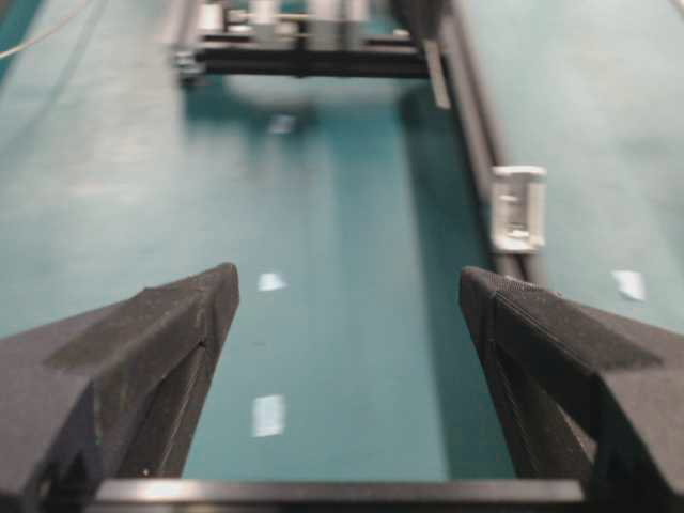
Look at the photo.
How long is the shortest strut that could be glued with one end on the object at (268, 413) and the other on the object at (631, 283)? approximately 18 centimetres
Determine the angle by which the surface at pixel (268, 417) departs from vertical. approximately 89 degrees
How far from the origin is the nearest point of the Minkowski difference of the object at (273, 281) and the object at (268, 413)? approximately 6 centimetres
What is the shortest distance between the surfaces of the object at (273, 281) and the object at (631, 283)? approximately 16 centimetres
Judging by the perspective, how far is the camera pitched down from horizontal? approximately 48 degrees
